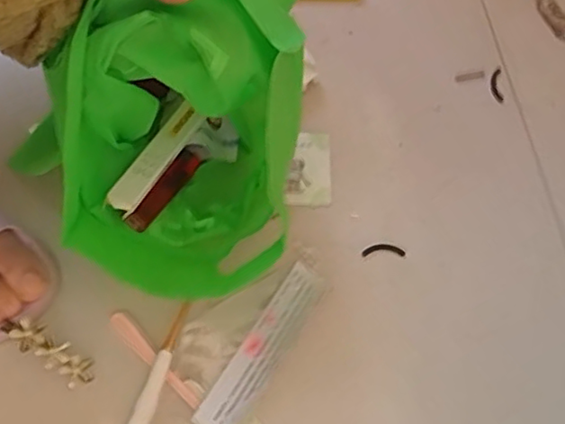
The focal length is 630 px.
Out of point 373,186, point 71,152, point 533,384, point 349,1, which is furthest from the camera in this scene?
point 349,1

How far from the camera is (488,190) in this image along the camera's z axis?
1.603ft

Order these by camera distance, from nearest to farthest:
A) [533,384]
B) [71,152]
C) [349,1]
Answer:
[71,152] → [533,384] → [349,1]

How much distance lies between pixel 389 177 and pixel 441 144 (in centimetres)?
5.4

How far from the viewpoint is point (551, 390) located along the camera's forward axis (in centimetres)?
42.3

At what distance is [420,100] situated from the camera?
0.513 metres

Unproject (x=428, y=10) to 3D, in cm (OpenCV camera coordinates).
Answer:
(12.7, -17.6, 54.7)

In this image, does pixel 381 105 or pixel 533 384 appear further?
pixel 381 105

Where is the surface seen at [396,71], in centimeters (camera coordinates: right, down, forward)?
(9.4, -11.6, 52.1)

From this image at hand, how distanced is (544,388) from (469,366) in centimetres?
4.9

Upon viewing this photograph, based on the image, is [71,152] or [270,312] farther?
[270,312]

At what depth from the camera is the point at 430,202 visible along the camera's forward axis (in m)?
0.480

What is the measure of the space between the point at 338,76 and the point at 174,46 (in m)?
0.223

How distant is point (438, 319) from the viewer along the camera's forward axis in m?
0.447

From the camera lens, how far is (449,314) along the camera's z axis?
448 millimetres

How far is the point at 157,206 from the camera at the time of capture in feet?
1.399

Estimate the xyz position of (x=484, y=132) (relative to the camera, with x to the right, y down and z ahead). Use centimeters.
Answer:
(16.2, -6.4, 50.8)

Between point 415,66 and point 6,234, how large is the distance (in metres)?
0.344

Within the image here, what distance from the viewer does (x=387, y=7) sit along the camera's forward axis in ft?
1.772

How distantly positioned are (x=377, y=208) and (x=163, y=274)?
0.172 meters

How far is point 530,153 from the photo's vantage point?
0.506 m

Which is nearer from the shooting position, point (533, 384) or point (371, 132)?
point (533, 384)
